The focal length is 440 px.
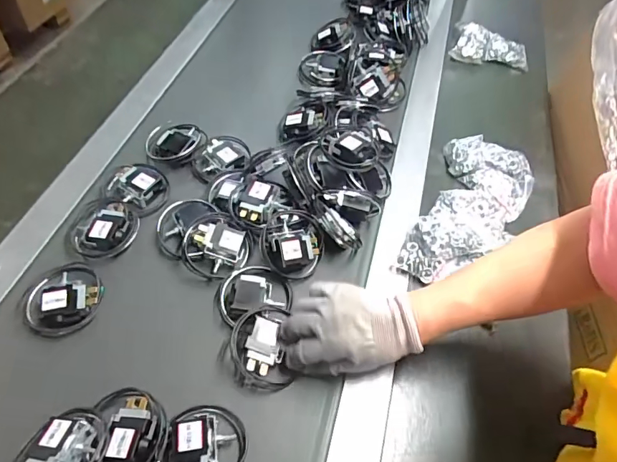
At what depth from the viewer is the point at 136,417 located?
40.3cm

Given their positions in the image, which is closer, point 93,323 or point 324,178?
point 93,323

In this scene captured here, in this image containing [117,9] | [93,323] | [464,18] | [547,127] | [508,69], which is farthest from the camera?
[117,9]

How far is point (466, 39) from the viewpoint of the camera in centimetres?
82.6

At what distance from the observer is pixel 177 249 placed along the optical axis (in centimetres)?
55.1

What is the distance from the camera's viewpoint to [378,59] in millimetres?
731

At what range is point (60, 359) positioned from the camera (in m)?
0.474

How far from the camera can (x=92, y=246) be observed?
0.533m

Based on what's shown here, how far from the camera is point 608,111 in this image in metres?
0.593

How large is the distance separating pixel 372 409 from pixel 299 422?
0.264 ft

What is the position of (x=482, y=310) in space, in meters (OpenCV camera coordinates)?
(0.159, 0.073, 0.408)

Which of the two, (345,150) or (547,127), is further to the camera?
(547,127)

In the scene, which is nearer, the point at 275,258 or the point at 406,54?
the point at 275,258

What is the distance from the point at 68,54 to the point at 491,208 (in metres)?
0.734

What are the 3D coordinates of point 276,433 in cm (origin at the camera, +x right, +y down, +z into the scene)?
(-3.4, 21.9, 47.6)

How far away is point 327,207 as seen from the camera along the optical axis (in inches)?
21.78

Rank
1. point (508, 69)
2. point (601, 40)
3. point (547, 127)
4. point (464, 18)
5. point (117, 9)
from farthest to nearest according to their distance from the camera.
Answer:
point (117, 9) > point (464, 18) > point (508, 69) > point (547, 127) > point (601, 40)

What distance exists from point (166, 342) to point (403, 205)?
46.6cm

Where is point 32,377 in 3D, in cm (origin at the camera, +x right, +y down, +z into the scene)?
(-29.2, 15.5, 46.5)

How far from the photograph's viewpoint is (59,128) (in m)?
0.690

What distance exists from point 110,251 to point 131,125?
262mm

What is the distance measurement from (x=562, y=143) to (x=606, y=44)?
18.7cm

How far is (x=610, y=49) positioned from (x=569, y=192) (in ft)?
0.813
